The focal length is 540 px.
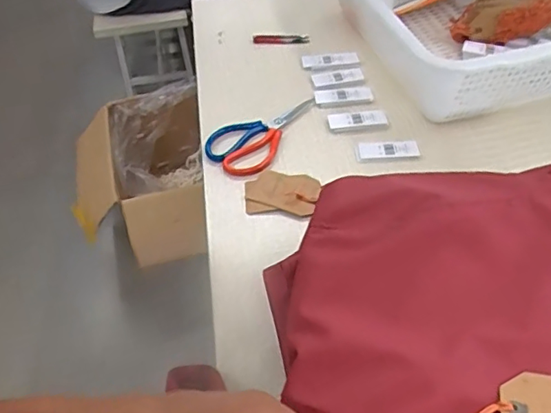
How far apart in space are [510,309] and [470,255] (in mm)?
51

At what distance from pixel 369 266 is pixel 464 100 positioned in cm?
41.2

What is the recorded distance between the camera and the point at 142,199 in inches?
52.53

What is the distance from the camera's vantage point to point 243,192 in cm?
72.7

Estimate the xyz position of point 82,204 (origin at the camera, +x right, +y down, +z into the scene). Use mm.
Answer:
(-585, -5, 1640)

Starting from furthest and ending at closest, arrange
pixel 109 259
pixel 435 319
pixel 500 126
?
pixel 109 259
pixel 500 126
pixel 435 319

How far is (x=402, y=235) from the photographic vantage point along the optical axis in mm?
446

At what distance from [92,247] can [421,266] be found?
1.538 meters

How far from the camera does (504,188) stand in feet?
1.573

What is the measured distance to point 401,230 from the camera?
449mm

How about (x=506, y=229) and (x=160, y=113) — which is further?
(x=160, y=113)

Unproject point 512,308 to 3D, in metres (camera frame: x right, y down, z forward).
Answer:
(0.181, 0.077, 0.411)

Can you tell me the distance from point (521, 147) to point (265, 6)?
0.518 meters

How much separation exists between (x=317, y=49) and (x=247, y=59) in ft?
0.409

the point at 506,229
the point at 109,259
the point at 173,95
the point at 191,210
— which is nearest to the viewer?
the point at 506,229

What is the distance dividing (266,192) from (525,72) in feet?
1.290

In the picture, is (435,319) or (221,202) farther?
(221,202)

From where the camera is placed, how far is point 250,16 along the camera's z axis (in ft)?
3.225

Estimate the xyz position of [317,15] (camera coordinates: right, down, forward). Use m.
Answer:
(0.078, -0.354, 0.999)

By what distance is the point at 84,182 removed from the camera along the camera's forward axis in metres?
1.601

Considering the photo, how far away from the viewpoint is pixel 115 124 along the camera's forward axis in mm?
1574

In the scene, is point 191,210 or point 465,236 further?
point 191,210

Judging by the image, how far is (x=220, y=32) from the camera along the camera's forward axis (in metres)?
0.980
